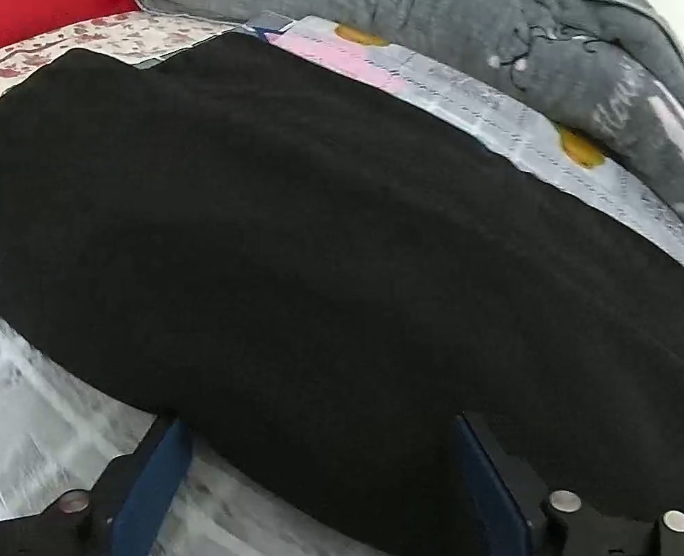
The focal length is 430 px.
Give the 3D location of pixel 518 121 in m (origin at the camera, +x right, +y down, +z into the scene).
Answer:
(0.167, -0.149, 0.359)

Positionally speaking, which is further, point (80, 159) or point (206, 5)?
point (206, 5)

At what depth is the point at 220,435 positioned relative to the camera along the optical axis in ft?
0.346

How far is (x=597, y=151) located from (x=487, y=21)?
176 millimetres

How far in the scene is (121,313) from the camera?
11.4 cm

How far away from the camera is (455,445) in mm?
111

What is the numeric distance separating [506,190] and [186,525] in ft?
0.827

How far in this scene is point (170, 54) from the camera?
12.32 inches

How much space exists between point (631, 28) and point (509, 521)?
48.6cm

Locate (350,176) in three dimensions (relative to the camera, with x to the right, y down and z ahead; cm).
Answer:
(0.4, -4.2, 17.2)

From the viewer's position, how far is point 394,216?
6.43 inches

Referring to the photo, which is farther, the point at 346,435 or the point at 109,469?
the point at 346,435

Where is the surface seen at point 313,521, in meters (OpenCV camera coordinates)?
(-0.007, 0.065, 0.100)

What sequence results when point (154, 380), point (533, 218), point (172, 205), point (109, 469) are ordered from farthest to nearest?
1. point (533, 218)
2. point (172, 205)
3. point (154, 380)
4. point (109, 469)

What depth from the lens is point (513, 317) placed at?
0.487 feet

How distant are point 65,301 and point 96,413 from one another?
3.7 centimetres

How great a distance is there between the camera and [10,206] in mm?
121

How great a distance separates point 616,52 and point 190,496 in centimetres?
50.2

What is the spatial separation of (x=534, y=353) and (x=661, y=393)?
80 mm

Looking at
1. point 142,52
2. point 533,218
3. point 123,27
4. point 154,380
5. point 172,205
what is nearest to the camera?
point 154,380

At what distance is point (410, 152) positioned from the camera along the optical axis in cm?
25.1

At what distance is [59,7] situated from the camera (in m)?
0.330

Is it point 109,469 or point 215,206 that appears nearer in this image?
point 109,469
